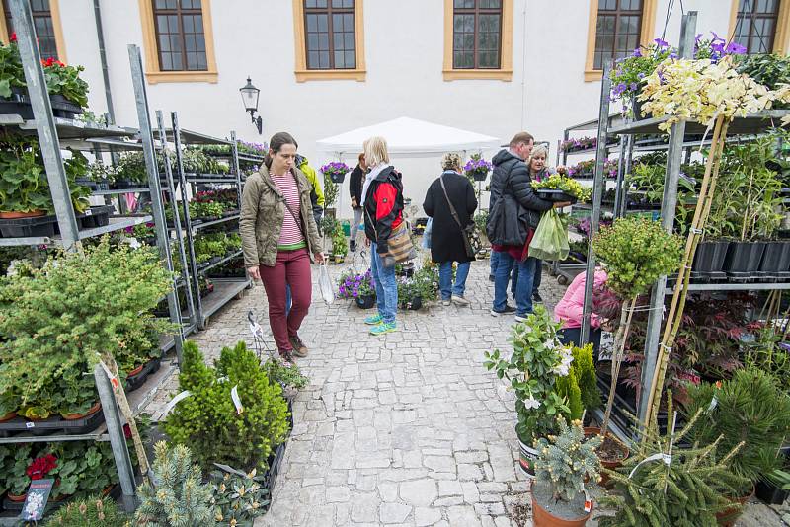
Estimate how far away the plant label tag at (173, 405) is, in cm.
210.0
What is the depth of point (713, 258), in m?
2.242
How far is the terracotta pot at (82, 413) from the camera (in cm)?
214.4
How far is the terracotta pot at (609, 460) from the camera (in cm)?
235.7
